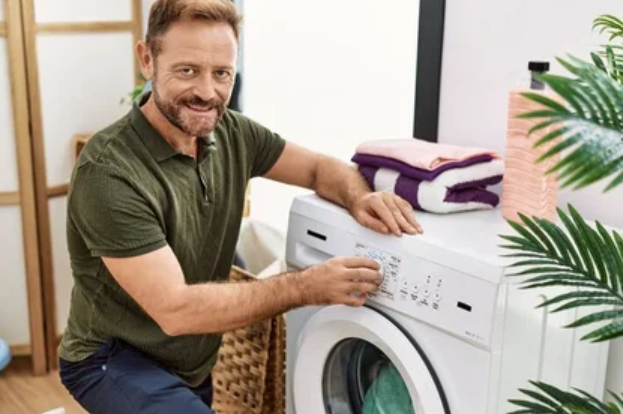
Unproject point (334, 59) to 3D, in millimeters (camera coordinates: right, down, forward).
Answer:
(66, -430, 2555)

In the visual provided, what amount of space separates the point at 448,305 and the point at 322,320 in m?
0.33

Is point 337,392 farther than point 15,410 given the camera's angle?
No

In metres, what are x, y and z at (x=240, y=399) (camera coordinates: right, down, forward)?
(-0.18, 0.50, 2.24)

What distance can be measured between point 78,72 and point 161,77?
4.10ft

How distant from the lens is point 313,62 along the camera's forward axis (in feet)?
8.72

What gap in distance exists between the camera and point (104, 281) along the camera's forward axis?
5.90 feet

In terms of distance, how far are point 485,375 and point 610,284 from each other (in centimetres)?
36

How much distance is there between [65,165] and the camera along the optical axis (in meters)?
2.91

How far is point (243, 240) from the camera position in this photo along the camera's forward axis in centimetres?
246

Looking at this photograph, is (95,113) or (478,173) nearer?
(478,173)

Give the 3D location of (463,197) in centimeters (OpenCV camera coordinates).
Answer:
(31, -2, 179)

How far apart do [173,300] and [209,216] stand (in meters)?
0.27

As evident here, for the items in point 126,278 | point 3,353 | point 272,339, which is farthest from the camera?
point 3,353

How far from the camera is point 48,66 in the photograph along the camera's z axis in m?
2.81

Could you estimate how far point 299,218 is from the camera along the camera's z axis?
1914mm

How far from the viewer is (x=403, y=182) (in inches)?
71.3

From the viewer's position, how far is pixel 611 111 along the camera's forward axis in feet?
3.16

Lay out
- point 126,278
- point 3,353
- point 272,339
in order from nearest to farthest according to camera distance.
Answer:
point 126,278, point 272,339, point 3,353

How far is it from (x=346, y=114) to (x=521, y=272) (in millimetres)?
1296

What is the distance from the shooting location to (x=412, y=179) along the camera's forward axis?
1.80 m

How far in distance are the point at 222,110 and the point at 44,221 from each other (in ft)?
4.28
